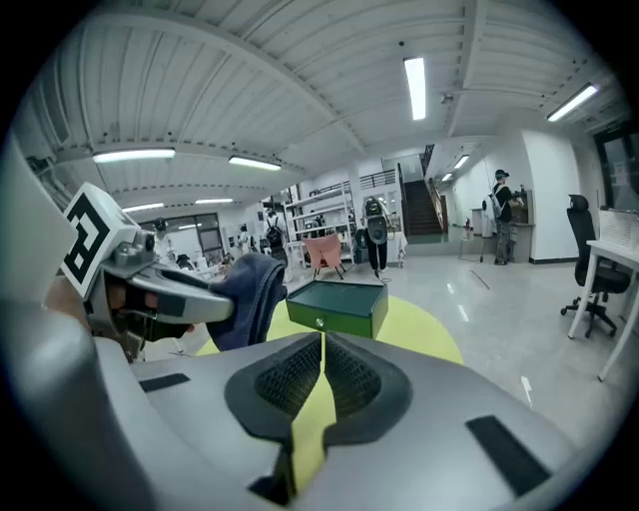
The straight-line distance between the cloth at x=248, y=296 and the box at x=339, y=305 is 0.23m.
In the real scene, the point at x=234, y=217 and the point at x=421, y=275 are separated by 6.37m, point to point.
The z-distance from the camera to the cloth at x=248, y=296 is 0.15m.
Straight-line distance, the point at x=439, y=264 to the point at x=357, y=150: 3.36m.
The box at x=339, y=305 and the point at x=250, y=305 differ in depth, and the closer of them is the point at x=250, y=305.
In this image, the depth of the point at x=234, y=217 is roughly 5.40m.
